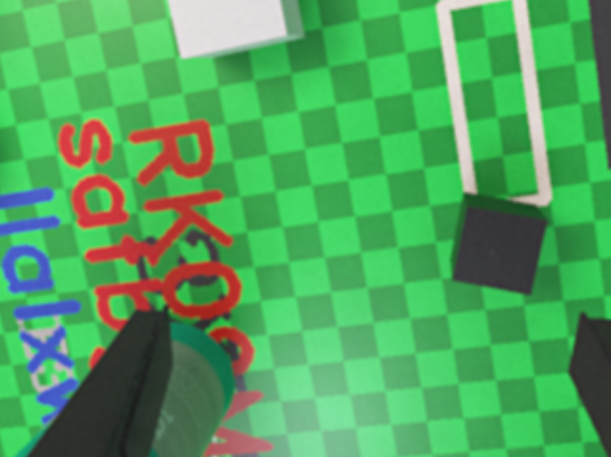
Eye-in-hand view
point 229,383 rearward offset from the block near 498,242 (centimetres) ... 4.2
the block near 498,242–point 8,4 distance (centimetres) ... 17.7
range to point 68,287 (centimetres) ... 26.8
estimated depth of point 535,440 (centimetres) ... 25.4
point 327,444 range from camera (centimetres) ... 26.6
point 229,383–point 68,287 distance (centimetres) ... 6.7
point 8,4 depth value (centimetres) ... 24.8
